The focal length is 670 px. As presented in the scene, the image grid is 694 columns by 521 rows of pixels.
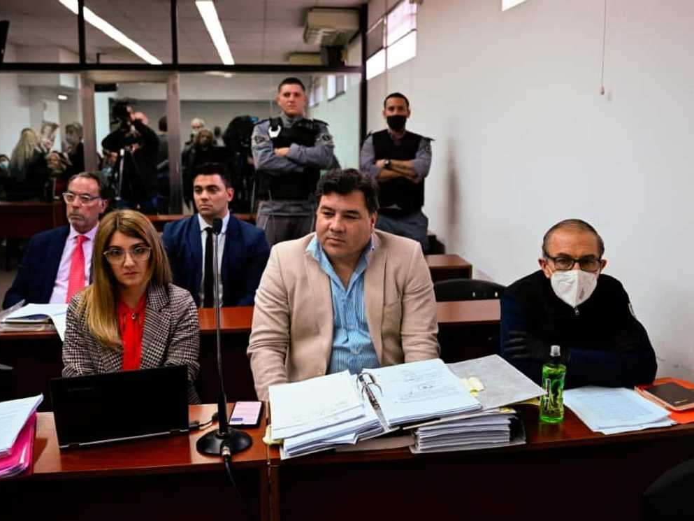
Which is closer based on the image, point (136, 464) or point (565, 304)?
point (136, 464)

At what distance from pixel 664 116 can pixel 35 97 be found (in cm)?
716

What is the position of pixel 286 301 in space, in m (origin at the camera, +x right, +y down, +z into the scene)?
(-0.20, 0.14, 2.22)

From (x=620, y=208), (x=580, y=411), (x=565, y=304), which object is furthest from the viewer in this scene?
(x=620, y=208)

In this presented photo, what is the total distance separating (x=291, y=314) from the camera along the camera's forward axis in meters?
2.23

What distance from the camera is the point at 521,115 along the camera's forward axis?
3650 mm

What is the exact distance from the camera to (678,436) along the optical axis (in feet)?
5.76

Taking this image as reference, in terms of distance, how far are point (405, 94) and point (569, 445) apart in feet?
17.2

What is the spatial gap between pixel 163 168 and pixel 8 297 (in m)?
4.58

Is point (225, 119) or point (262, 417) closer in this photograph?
point (262, 417)

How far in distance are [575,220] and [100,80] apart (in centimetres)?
653

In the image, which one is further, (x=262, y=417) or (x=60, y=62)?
(x=60, y=62)

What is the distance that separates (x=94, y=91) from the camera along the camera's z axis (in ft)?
24.6

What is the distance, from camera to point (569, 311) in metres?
2.14

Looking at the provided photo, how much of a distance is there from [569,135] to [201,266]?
184 cm

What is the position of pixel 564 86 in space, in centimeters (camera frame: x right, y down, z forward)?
(102, -82, 312)

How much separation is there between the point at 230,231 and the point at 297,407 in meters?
1.76

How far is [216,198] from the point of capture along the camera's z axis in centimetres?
331

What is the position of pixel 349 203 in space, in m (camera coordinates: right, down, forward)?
(0.01, -0.19, 2.17)

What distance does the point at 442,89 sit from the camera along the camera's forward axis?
5250mm

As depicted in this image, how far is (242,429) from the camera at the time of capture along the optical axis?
5.58 ft

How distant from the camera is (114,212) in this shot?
2.28 m

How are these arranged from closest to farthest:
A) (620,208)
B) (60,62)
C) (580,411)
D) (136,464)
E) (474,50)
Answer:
1. (136,464)
2. (580,411)
3. (620,208)
4. (474,50)
5. (60,62)
